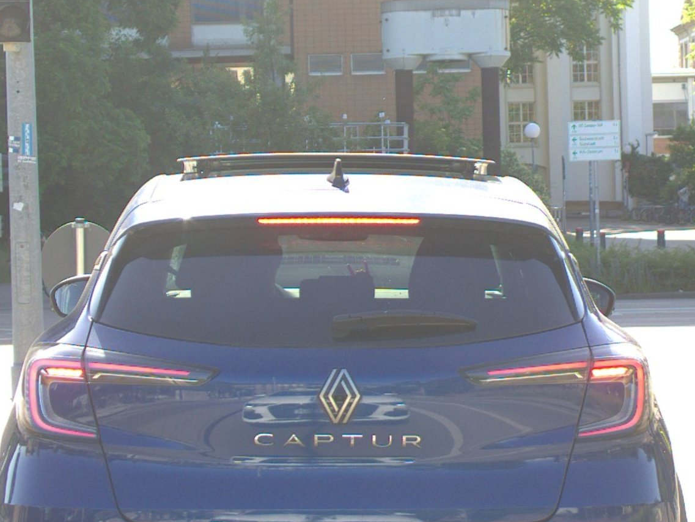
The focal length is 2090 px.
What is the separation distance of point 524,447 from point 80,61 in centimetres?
4863

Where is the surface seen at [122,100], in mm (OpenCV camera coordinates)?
(-5861, -4137, 54658)

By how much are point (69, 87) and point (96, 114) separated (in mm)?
1539

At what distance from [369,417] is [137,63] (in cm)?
5912

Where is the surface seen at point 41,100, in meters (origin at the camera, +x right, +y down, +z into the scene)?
(-7.67, -3.99, 52.64)

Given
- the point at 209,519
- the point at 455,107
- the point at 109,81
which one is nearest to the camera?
the point at 209,519

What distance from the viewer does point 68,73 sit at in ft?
172

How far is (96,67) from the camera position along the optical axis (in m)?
52.8

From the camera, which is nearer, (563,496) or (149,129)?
(563,496)

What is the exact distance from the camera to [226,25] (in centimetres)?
7967

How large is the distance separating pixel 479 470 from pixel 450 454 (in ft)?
0.25

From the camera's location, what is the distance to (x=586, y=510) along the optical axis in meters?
4.92

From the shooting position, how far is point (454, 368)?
4941 mm

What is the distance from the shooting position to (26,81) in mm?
55236

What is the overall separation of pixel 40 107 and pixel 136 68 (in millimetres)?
9574

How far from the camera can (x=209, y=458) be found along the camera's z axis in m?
4.89

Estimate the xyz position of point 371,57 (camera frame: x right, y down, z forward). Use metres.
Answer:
(0.90, -7.66, 79.45)

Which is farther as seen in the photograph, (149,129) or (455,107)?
(455,107)

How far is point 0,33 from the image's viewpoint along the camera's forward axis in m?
53.1

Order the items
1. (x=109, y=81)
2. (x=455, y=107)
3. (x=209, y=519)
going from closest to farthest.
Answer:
(x=209, y=519) < (x=109, y=81) < (x=455, y=107)

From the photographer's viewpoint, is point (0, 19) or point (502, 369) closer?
point (502, 369)

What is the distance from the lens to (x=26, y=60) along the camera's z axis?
52.6 metres

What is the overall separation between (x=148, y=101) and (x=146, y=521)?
57101 millimetres
